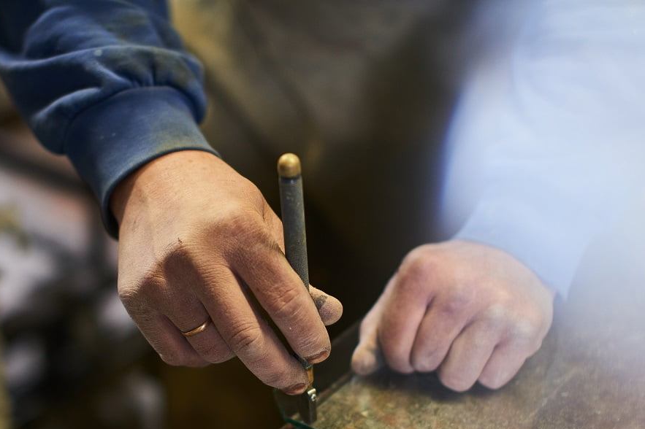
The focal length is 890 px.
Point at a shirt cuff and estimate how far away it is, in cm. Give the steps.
Pixel: (129, 137)
Edge pixels: (77, 171), (187, 101)
Size in pixels = sqrt((187 - 77)^2 + (171 - 101)^2) = 130 px
Real size: about 8.5 cm
Distance = focal length * real size / size in pixels = 890 * 8.5 / 130 = 58.2 cm
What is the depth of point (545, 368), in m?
0.586
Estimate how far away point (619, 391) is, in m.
0.558
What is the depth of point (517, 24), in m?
0.690
